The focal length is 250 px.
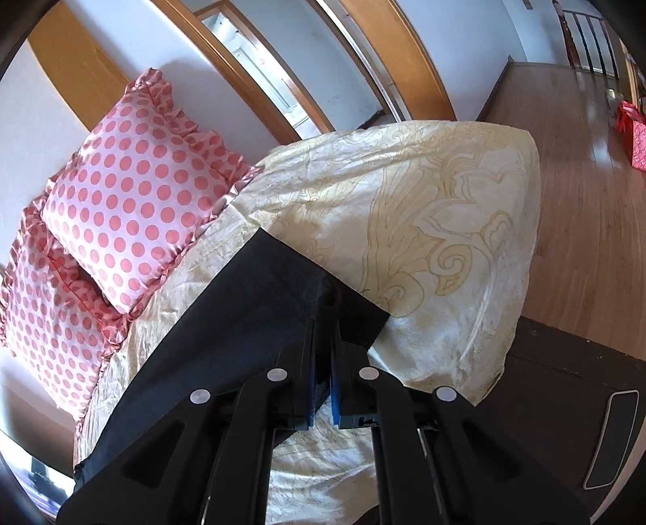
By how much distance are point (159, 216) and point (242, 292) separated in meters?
0.30

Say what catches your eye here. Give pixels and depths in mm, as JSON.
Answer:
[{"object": "cream bedspread", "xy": [424, 210], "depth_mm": 145}]

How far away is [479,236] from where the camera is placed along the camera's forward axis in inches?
4.47

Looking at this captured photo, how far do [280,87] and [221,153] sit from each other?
2.21 meters

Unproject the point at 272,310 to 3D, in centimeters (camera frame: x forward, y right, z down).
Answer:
(17.9, -3.7, 3.5)

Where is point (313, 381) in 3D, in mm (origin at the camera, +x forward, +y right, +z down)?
(78, -3, 40)

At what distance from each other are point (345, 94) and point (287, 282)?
8.839 ft

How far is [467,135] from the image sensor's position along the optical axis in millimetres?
159

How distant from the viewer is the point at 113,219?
337mm

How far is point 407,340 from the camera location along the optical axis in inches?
4.16

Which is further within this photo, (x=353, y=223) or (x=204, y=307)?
(x=204, y=307)

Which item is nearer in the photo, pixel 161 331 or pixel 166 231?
pixel 161 331

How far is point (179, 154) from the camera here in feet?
1.25

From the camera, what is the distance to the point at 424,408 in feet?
0.22

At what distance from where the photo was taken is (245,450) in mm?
46

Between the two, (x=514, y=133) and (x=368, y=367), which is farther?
(x=514, y=133)

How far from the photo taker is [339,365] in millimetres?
82

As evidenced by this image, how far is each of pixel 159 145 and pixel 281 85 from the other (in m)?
2.23
